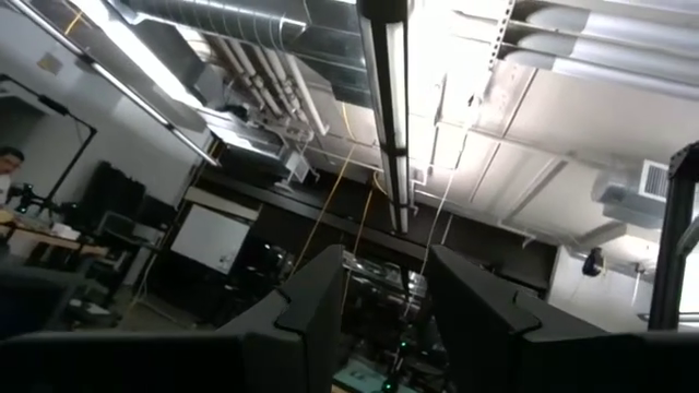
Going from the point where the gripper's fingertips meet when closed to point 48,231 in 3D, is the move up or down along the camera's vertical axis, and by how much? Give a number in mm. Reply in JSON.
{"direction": "down", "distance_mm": 242}

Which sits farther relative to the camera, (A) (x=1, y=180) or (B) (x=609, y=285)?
(B) (x=609, y=285)

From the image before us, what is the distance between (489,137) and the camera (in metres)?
3.296

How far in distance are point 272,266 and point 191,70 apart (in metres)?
2.869

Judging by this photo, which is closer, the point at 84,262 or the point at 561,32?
the point at 561,32

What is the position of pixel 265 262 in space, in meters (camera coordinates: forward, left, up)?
(5.227, 1.289, -0.926)

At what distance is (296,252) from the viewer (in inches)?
207.90

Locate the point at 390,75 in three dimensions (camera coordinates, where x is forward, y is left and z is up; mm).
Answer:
(1821, -192, 640)

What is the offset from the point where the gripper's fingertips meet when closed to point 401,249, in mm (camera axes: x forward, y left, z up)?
(5159, -706, -717)

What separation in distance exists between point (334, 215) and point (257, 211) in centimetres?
122.1

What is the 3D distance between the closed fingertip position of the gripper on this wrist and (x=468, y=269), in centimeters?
2.9

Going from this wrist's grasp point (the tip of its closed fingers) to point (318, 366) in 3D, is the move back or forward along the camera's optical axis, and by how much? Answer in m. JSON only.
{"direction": "back", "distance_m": 0.041}

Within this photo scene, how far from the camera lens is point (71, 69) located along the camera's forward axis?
12.002 feet

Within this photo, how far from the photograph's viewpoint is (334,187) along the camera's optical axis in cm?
558.3

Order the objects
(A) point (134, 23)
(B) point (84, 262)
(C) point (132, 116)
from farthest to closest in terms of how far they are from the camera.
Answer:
(C) point (132, 116) > (B) point (84, 262) > (A) point (134, 23)

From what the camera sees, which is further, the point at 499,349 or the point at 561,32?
the point at 561,32

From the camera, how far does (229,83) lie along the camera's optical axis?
396.8 cm

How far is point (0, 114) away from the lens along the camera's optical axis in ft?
10.004

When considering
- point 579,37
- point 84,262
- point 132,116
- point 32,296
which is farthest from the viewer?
point 132,116

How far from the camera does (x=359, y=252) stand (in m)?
5.283

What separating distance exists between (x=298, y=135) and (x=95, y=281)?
116.32 inches

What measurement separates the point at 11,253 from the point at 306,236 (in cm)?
325.1

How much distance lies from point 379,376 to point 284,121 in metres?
3.149

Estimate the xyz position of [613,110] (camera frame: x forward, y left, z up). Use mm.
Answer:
(2481, -1843, 632)

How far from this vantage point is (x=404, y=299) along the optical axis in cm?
487.5

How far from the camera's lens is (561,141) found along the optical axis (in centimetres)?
299.2

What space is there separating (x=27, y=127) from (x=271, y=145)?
94.23 inches
